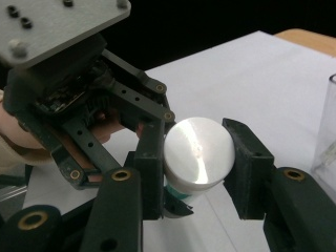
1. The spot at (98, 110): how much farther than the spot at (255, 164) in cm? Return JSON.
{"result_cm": 10.6}
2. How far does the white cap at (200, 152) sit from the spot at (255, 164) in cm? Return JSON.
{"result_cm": 2.0}
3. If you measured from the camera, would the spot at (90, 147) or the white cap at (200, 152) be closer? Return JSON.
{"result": "white cap at (200, 152)"}
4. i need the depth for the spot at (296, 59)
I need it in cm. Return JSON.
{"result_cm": 39.0}
